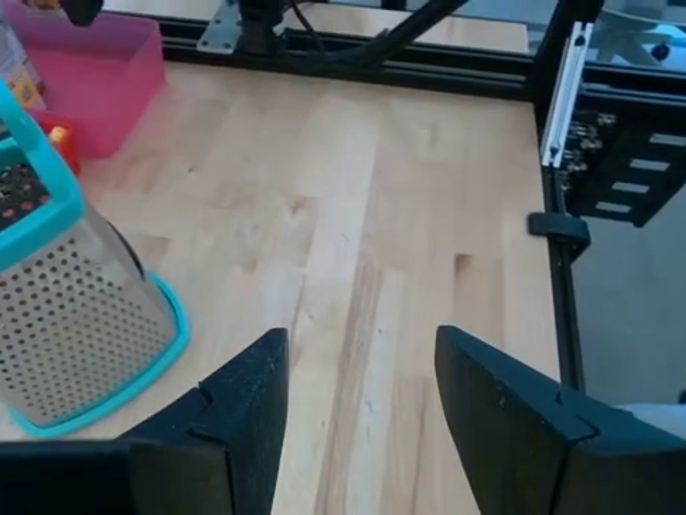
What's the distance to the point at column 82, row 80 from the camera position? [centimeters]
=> 58.2 cm.
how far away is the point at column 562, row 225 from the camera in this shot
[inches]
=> 18.9 in.
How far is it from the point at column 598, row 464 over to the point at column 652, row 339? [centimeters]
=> 152.8 cm.
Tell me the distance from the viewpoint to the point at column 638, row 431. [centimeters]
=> 6.3 cm.
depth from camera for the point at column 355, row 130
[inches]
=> 21.9 in.
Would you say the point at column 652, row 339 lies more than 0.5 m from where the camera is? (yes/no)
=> Yes.
